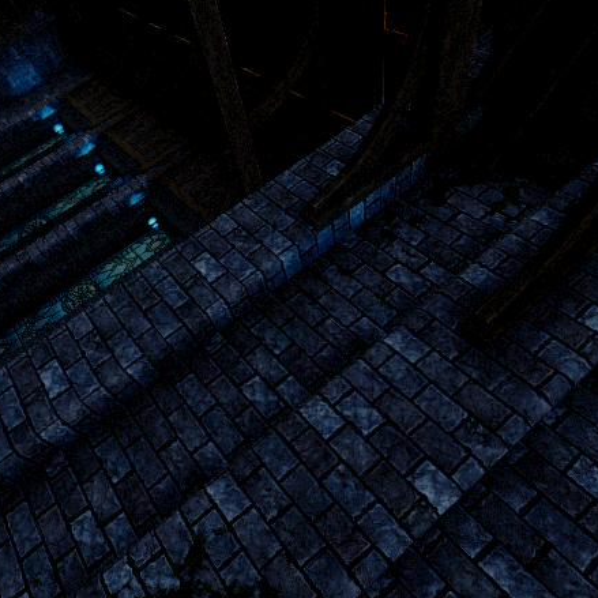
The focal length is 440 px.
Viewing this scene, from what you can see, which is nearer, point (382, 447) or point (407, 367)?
point (382, 447)

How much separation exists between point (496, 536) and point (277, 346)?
6.13 ft

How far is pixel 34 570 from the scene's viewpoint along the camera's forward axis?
2601 mm

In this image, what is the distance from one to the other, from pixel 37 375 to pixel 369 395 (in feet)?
8.26

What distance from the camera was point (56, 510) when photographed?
2.82 m

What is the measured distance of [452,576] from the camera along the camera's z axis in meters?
2.34

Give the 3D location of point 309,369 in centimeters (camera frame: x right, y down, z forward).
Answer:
(7, 54, 323)

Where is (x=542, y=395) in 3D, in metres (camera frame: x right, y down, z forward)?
(1.40, 0.57, 2.61)

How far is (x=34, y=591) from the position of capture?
8.27ft

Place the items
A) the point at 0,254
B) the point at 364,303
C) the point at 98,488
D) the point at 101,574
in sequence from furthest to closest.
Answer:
the point at 0,254, the point at 364,303, the point at 98,488, the point at 101,574

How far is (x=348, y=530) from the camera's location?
229 centimetres

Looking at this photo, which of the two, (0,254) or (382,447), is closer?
(382,447)

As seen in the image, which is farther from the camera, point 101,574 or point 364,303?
point 364,303

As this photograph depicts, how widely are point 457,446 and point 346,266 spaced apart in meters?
1.77

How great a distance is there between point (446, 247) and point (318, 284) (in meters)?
1.09

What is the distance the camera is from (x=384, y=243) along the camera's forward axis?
388 cm

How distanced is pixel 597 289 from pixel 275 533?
2.53m

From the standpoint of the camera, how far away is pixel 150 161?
10.3m

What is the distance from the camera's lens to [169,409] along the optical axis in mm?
3187

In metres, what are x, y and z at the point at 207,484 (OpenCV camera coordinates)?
(-0.57, 1.15, 2.56)

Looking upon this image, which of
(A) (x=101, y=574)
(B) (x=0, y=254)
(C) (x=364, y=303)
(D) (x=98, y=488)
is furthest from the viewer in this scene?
(B) (x=0, y=254)

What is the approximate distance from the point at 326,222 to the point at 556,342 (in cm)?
186

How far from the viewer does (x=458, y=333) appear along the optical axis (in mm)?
2930
